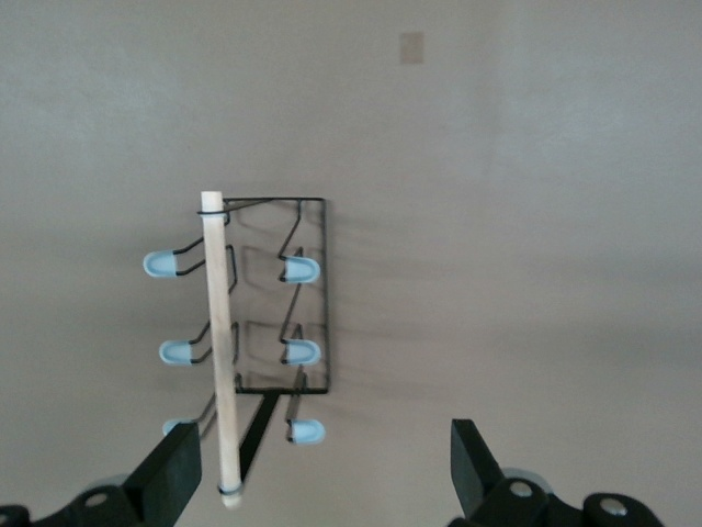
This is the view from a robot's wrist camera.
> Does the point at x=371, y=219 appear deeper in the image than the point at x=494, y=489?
yes
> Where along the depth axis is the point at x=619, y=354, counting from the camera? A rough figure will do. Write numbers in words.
nineteen inches
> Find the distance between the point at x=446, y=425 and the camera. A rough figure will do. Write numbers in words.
twenty inches
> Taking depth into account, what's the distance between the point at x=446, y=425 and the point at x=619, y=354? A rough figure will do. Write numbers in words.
nine inches
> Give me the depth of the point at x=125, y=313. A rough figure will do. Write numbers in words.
nineteen inches
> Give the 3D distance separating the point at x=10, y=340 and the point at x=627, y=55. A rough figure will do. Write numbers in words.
thirty inches
